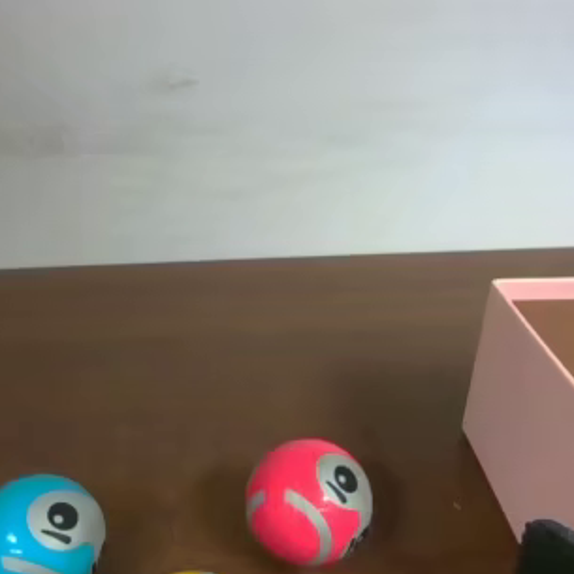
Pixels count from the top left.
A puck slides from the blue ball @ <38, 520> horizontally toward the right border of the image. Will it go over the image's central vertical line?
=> yes
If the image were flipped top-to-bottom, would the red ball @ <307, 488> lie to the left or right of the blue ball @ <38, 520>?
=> right
